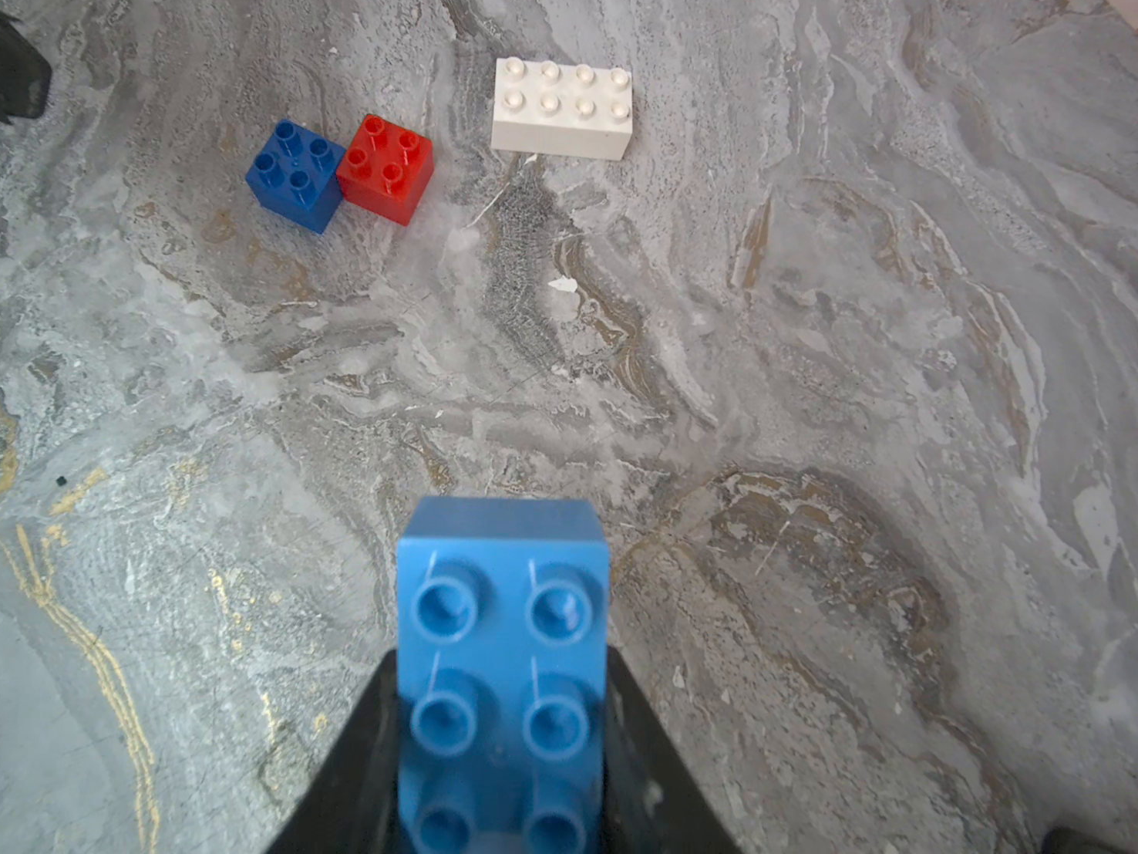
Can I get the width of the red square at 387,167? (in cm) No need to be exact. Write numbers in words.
Four centimetres
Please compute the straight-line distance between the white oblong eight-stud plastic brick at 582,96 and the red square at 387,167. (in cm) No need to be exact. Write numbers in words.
Ten centimetres
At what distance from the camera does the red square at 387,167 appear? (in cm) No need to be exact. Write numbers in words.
Twenty-two centimetres
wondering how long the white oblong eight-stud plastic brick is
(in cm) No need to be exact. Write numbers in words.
Six centimetres
